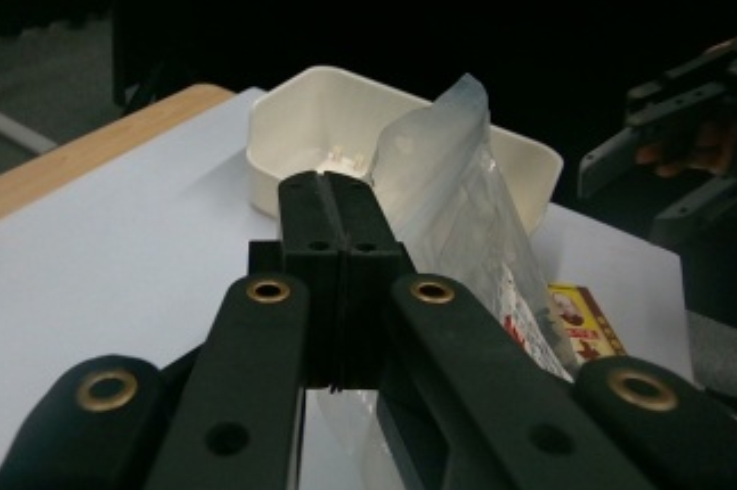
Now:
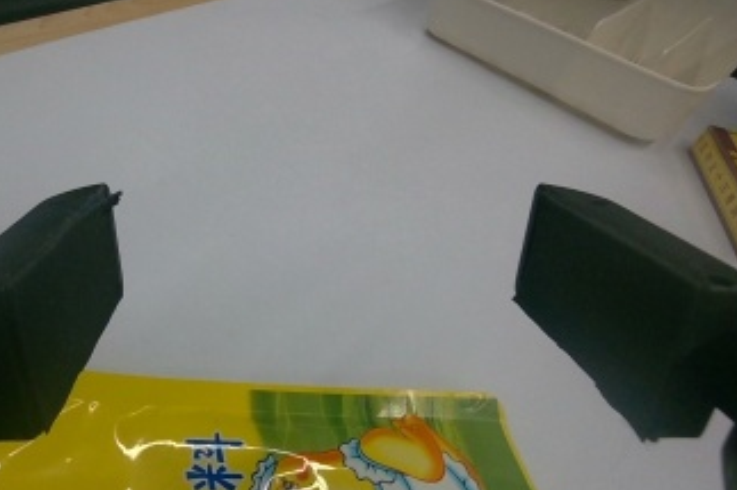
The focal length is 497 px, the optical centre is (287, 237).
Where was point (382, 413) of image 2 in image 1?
out of view
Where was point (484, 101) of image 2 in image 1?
hidden
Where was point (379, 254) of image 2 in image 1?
out of view
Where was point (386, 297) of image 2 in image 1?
out of view
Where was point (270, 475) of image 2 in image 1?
out of view
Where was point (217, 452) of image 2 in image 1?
out of view
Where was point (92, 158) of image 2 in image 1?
out of view
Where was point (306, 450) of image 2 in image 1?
out of view
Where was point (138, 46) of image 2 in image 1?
out of view
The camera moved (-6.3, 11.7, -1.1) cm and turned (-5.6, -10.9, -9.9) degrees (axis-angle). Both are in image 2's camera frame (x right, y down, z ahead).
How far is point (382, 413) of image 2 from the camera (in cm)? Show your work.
Same point in image 1: out of view, so can't triangulate
Depth by eye ≈ 19.0 cm
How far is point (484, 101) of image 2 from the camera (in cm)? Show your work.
Same point in image 1: hidden, so can't triangulate
Depth by eye ≈ 38.3 cm
